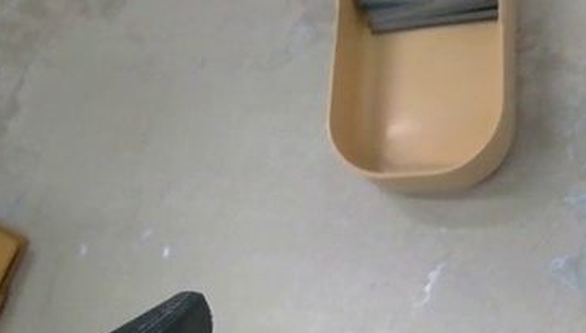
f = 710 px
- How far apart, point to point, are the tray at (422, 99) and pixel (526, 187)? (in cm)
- Roughly 8.5 cm.
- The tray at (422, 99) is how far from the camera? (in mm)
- Roughly 426 mm.
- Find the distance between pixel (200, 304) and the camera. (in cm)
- Roughly 14.7 cm.
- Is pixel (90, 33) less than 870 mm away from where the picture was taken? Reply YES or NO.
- YES.
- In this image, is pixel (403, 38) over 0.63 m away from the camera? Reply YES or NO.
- NO.
